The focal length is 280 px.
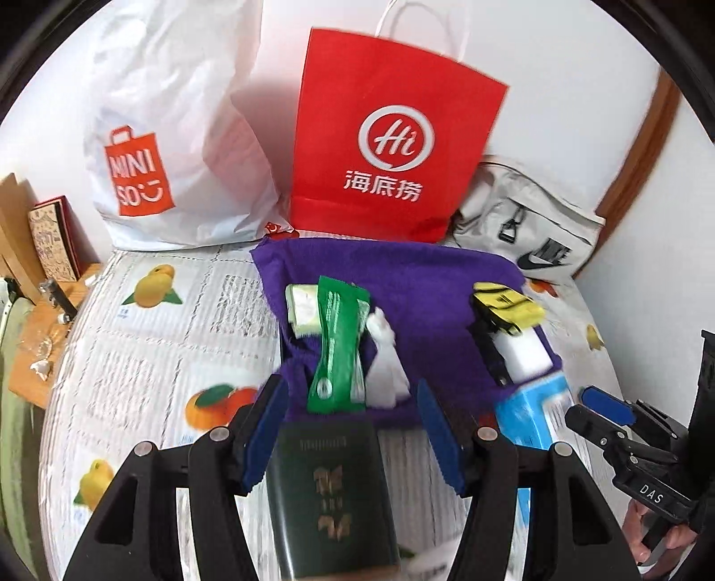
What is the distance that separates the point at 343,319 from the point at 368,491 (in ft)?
0.490

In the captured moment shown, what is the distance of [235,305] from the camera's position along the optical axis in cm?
27.9

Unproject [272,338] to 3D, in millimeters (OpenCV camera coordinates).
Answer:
(-80, 28, 264)

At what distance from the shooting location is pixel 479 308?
12.52 inches

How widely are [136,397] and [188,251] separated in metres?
0.197

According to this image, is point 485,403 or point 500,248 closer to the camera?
point 485,403

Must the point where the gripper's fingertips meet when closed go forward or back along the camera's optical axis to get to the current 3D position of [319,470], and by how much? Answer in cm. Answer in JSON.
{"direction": "forward", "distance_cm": 2.0}

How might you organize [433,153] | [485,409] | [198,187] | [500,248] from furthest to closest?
[500,248] → [433,153] → [485,409] → [198,187]

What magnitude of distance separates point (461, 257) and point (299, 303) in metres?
0.244

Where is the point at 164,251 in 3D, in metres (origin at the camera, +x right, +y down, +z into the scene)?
(-0.251, -0.079, 0.297)

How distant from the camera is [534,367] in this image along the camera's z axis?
0.847 ft

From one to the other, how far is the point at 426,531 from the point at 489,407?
141mm

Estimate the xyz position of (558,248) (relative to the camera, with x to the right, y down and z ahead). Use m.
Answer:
(0.356, -0.107, 0.371)

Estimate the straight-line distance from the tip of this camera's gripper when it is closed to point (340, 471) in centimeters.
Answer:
7.2

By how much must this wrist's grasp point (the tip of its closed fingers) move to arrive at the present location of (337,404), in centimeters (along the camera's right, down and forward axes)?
(-1.3, 4.5, 9.4)

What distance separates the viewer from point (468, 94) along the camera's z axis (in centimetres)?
21.3

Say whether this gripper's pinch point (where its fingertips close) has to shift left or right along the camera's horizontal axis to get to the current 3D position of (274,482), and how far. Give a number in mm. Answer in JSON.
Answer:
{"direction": "left", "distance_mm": 49}

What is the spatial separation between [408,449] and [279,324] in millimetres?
166

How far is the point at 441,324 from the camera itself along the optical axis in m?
0.318

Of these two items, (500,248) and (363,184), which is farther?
(500,248)

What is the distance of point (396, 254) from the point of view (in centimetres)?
34.3

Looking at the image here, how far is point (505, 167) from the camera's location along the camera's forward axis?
1.016 ft

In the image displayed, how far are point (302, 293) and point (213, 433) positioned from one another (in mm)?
201

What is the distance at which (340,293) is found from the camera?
0.849 feet

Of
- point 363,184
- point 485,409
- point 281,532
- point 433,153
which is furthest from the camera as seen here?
point 363,184

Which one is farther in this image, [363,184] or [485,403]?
[363,184]

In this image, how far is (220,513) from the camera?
4.5 centimetres
